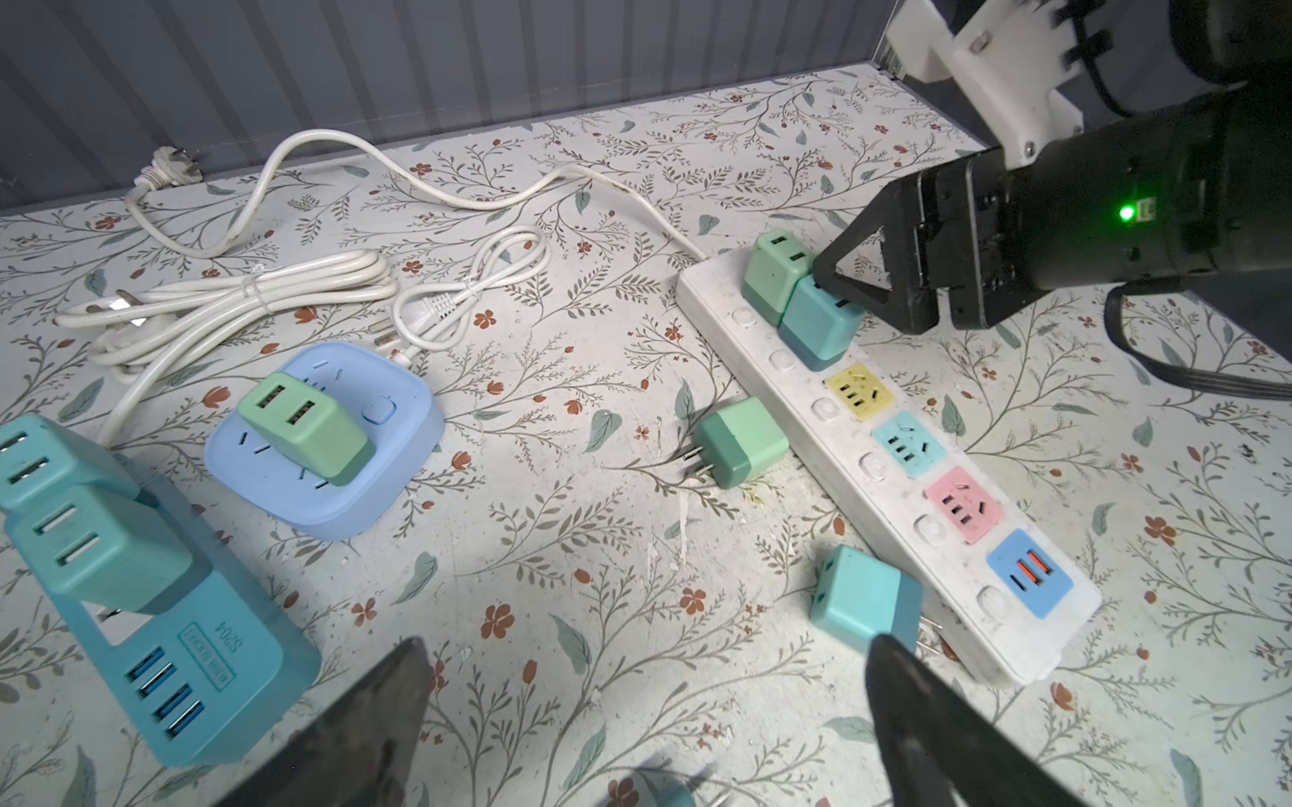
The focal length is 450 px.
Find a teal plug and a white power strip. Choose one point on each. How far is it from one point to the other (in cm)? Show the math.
Teal plug: pixel (868, 600), depth ≈ 23.4 cm
White power strip: pixel (1007, 643), depth ≈ 22.5 cm
Offset across the image ≈ 6.7 cm
Depth offset = 23.4 - 22.5 = 0.9 cm
Straight-line distance = √(offset across the image² + depth offset²) = √(6.7² + 0.9²) = 6.8 cm
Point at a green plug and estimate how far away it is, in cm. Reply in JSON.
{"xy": [293, 415], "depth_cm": 20.6}
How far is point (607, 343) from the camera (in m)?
0.340
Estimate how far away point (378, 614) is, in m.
0.236
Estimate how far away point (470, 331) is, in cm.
33.6
